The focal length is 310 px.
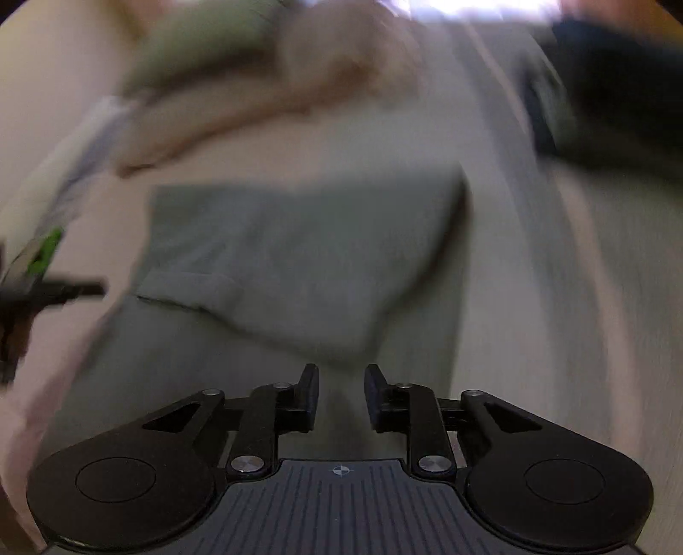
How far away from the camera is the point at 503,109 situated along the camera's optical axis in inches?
13.85

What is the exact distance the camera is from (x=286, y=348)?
256 mm

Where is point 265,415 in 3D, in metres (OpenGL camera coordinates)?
(-0.019, -0.032, -0.080)

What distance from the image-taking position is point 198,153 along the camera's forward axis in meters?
0.583

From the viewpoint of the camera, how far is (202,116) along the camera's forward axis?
523 mm

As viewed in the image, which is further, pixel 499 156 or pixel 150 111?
pixel 150 111

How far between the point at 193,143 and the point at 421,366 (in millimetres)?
641

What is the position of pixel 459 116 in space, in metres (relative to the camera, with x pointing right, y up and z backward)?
(0.176, 0.256, -0.367)

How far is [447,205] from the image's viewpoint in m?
0.279

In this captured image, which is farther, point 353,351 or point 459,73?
point 459,73

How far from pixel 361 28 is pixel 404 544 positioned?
23.95 inches

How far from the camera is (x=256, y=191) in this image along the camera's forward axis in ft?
1.276

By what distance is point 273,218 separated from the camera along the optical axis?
345 mm

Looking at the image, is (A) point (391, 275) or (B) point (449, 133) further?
(B) point (449, 133)

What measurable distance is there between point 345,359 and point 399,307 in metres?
0.059

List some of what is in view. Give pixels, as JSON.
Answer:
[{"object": "dark mass", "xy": [619, 94]}]

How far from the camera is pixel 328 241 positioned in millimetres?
303

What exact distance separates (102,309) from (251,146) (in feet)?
1.256
